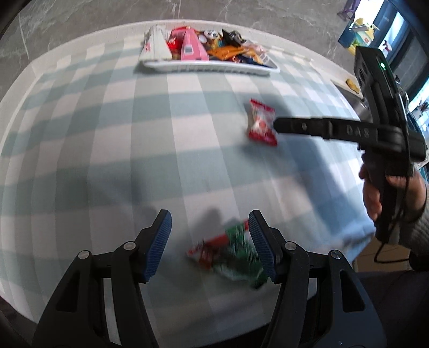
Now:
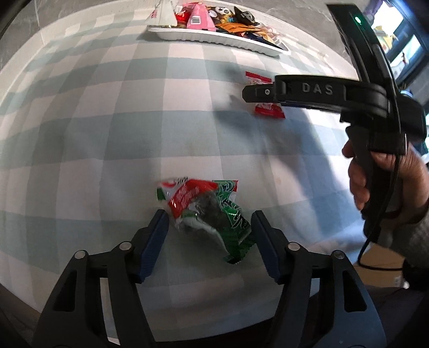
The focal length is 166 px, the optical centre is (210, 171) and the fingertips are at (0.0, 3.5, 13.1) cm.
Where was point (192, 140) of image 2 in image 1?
[206, 178]
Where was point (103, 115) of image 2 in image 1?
[120, 161]
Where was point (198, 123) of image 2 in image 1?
[209, 160]
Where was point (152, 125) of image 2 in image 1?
[169, 168]
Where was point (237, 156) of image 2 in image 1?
[246, 185]
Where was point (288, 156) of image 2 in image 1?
[289, 176]
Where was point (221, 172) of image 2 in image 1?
[235, 201]
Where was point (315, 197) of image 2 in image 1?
[315, 207]
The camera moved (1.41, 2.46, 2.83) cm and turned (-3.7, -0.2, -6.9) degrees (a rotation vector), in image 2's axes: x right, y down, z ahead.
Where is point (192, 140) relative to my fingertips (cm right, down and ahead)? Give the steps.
Match in image 1: (206, 178)
Lens distortion: small
Corrected for the turn = (206, 178) rotated by (3.7, 0.2, 6.9) degrees = (206, 167)
Disparity in y = 167 - 140 = 27 px
Pixels from centre = 167 - 171 = -4 px
Depth = (focal length * move down - pixels from centre * move ahead) / disparity = (166 * 2.46 - (-4) * 2.83) / 27 = (408.36 - (-11.32)) / 27 = 419.68 / 27 = 15.5 cm
Right of the camera = (x - centre x) * depth / focal length = (192 - 210) * 15.5 / 166 = -1.7 cm
Down from the camera = (y - centre y) * depth / focal length = (140 - 171) * 15.5 / 166 = -2.9 cm
From the fingertips = (right, down, depth) - fingertips = (-1.7, -2.9, 15.5) - (0.0, 3.5, 13.1) = (-1.7, -6.4, 2.4) cm
Between the fingers? no
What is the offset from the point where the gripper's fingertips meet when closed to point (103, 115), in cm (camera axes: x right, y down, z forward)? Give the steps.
Match in image 1: (120, 161)
Lens distortion: too large to triangulate
Depth by eye ≈ 14.4 cm
Right of the camera ≈ -11.6 cm
Down from the camera ≈ -6.0 cm
From the fingertips = (right, down, depth) - fingertips = (-11.6, -6.0, 14.4) - (0.0, 3.5, 13.1) = (-11.6, -9.5, 1.3) cm
Between the fingers? no
